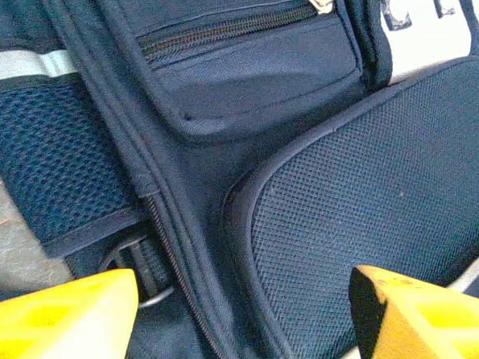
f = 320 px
(1) For a straight-on approach to the zip @ [159, 48], what lateral and vertical repositioning does the gripper need first?
Solution: 33 millimetres left, 59 millimetres up
(2) How far do you have to raise or lower the gripper, in its own frame, to point straight at the bag @ [294, 153]?
Solution: 15 millimetres up
(3) For alignment with the bag @ [294, 153], is a rightward move of the end effector required? Yes or no?
Solution: yes
(4) The bag @ [294, 153]: how far in front of the fingers, along the direction the hand points?
Solution: 63 millimetres
(5) If the hand keeps moving straight where it points, how far until the fingertips are level with the zip @ [159, 48]?
Solution: 65 millimetres
